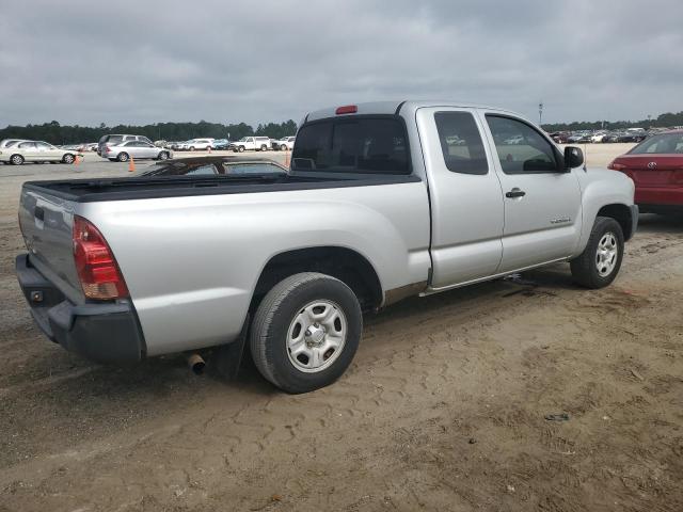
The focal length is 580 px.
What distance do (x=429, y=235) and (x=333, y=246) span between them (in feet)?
2.80

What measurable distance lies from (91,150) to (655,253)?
67832mm

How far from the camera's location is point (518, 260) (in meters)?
5.04

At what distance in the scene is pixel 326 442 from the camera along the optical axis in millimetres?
3189

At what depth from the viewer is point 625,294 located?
5930mm

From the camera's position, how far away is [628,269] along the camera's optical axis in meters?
7.09

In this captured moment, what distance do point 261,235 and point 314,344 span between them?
32.4 inches

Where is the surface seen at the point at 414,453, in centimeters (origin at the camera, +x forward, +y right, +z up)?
(304, 38, -103)

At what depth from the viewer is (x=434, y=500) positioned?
2660mm

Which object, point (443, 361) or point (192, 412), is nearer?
point (192, 412)

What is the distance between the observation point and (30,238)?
3.99 meters

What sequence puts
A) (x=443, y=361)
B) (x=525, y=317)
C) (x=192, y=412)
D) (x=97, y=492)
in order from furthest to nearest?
(x=525, y=317), (x=443, y=361), (x=192, y=412), (x=97, y=492)

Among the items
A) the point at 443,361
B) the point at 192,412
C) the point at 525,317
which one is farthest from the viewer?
the point at 525,317

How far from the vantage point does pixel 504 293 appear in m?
6.02

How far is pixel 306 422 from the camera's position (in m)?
3.40

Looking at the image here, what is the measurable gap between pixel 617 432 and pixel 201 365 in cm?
237

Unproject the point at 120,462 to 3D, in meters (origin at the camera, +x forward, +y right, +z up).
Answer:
(3.03, -1.15, -1.07)

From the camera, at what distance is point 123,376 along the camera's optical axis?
4.09 m

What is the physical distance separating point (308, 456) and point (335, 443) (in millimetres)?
182

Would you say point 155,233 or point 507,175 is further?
point 507,175

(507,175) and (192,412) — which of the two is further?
(507,175)

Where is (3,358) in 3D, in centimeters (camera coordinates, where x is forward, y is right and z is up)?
(434, -252, -77)

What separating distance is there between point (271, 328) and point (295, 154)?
2.69 m
